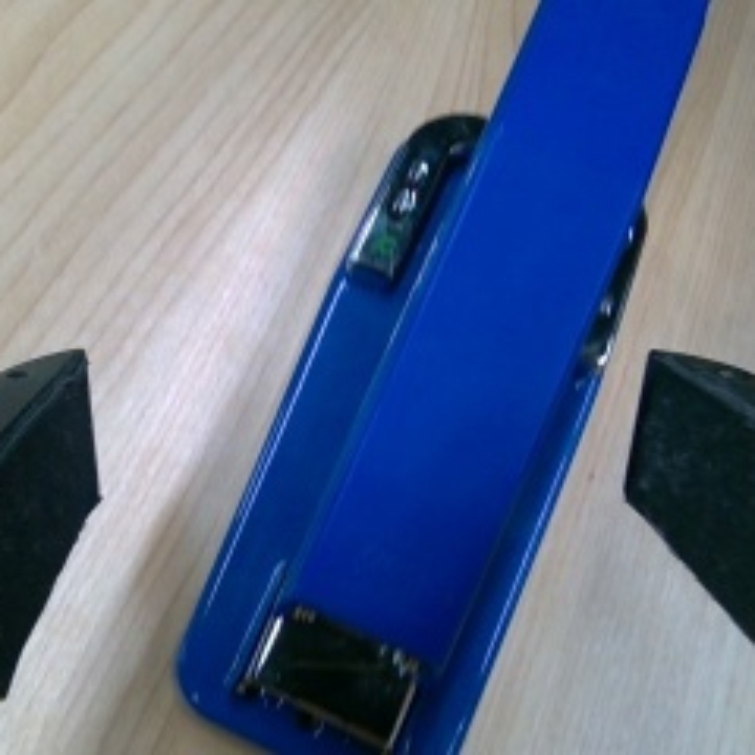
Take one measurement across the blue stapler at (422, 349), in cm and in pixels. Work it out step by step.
Real span: about 5.4 cm
Edge pixels: (322, 309), (588, 415)
Apparent span = sqrt((588 - 322)^2 + (415 - 309)^2) = 286 px
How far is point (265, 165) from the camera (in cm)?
16.2
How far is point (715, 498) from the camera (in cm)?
7.8
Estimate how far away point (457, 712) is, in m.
0.108
